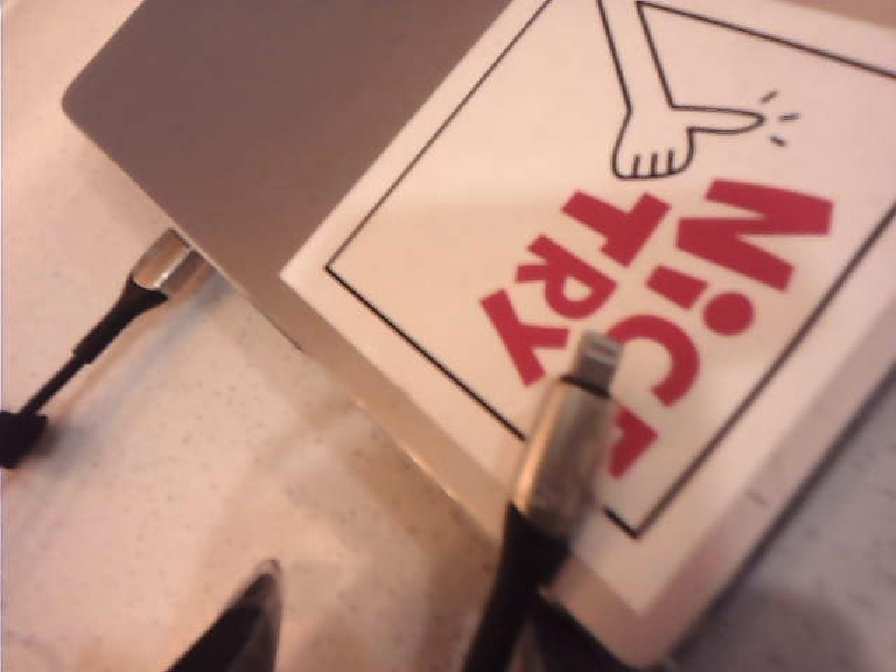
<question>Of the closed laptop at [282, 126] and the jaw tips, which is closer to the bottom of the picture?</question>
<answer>The jaw tips</answer>
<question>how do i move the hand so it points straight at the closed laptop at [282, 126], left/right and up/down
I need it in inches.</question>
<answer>Left: 1 in, up: 2 in</answer>
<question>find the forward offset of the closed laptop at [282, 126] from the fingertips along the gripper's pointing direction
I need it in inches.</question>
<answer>Approx. 3 in</answer>
